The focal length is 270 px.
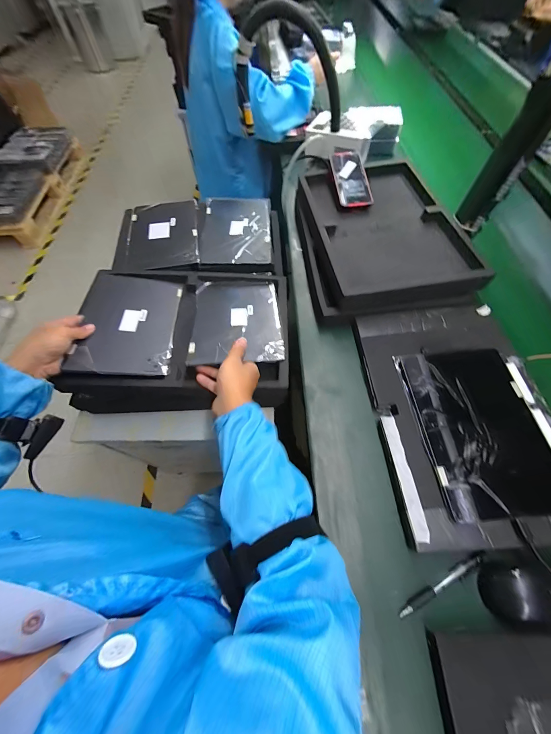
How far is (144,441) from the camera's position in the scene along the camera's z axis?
1.903 feet

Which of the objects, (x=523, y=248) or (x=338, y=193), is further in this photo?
(x=523, y=248)

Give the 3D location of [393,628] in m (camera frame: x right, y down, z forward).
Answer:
(0.147, 0.325, 0.336)

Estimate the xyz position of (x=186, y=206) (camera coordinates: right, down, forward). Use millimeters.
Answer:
(-235, -423, 712)

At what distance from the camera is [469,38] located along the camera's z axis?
1299 millimetres

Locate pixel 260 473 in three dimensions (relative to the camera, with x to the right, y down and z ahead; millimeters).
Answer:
(-17, 123, 313)

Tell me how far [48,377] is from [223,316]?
304 millimetres

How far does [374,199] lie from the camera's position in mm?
627

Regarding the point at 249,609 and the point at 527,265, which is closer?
the point at 249,609

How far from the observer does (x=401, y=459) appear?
40.6 centimetres

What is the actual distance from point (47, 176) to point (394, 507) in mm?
2397

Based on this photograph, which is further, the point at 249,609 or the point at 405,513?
the point at 405,513

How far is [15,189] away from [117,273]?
1.672m

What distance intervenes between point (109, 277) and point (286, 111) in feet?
2.423

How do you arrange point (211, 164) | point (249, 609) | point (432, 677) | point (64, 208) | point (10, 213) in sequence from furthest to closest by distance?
point (64, 208) → point (10, 213) → point (211, 164) → point (432, 677) → point (249, 609)

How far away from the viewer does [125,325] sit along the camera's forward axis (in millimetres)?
521

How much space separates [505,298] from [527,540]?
0.967m

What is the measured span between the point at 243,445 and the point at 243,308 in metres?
0.315

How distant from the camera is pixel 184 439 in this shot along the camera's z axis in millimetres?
575

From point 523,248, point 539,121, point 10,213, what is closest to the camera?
point 539,121

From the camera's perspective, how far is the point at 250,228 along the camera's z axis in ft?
2.268

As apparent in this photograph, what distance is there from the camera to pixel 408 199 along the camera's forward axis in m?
0.630

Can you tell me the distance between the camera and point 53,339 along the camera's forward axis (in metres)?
0.427
